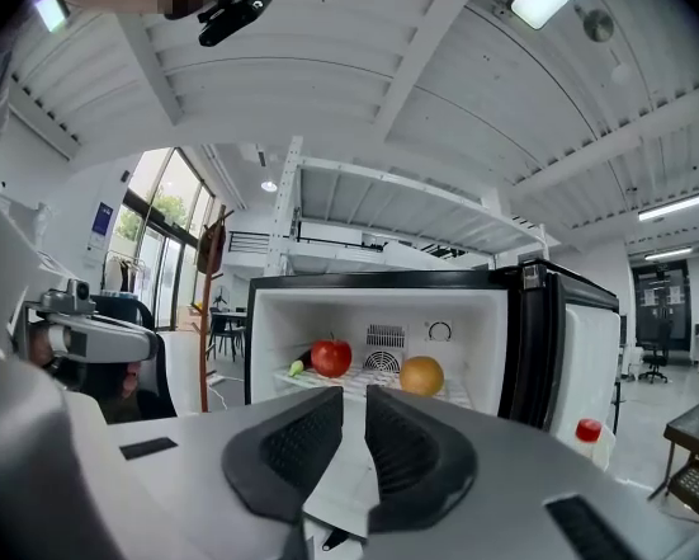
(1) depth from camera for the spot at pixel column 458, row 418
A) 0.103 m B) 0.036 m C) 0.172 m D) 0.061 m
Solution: D
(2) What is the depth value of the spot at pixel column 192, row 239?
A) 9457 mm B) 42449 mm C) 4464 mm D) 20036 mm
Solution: C
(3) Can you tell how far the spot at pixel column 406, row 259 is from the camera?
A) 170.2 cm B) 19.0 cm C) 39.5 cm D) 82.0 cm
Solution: D
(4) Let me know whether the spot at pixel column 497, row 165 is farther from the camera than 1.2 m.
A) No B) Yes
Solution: B
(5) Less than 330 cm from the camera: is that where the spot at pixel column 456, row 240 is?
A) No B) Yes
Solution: B
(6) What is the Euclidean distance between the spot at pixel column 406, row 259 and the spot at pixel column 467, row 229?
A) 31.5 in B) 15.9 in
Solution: A
